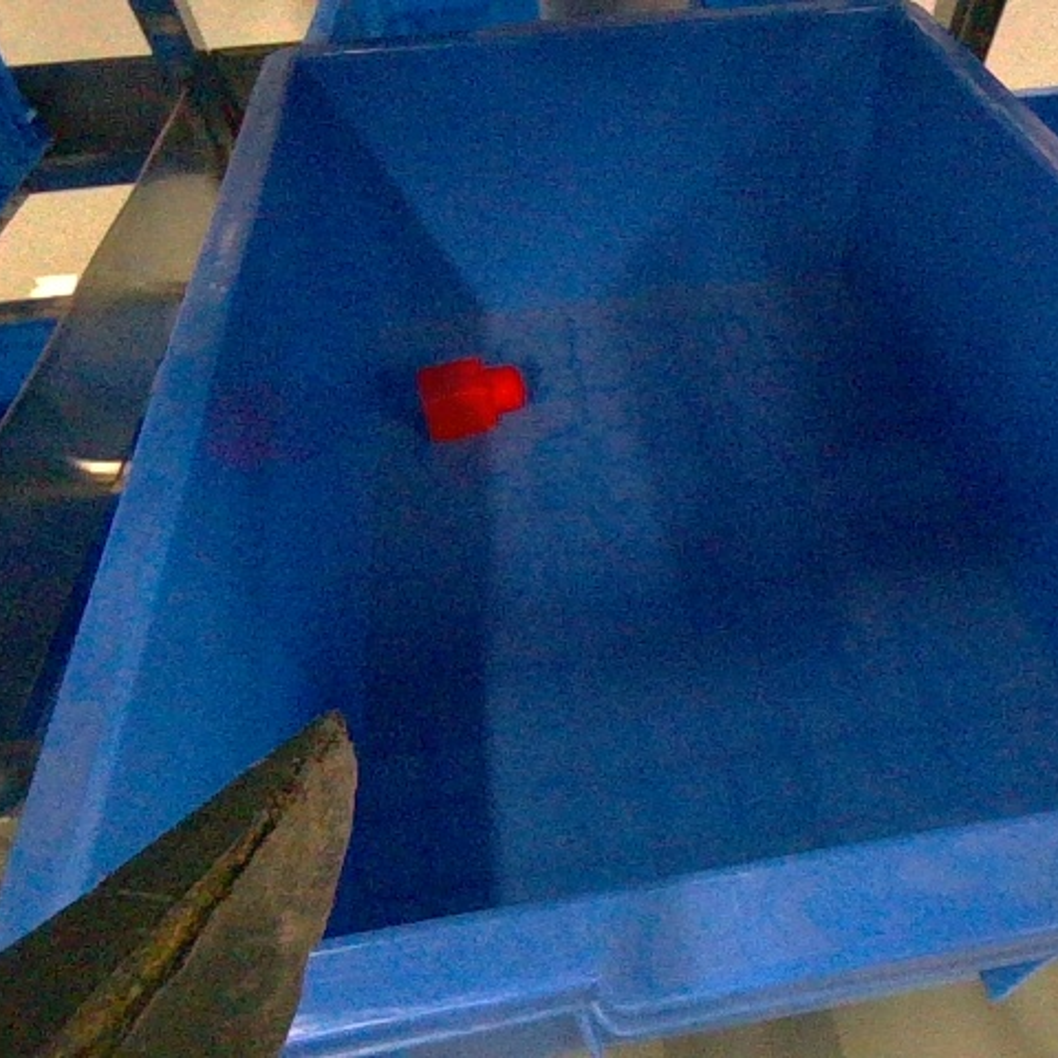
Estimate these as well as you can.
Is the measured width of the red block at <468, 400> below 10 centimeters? yep
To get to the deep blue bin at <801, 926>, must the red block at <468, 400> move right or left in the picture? right
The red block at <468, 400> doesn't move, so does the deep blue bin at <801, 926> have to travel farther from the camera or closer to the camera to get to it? farther
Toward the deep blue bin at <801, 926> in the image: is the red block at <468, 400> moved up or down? down
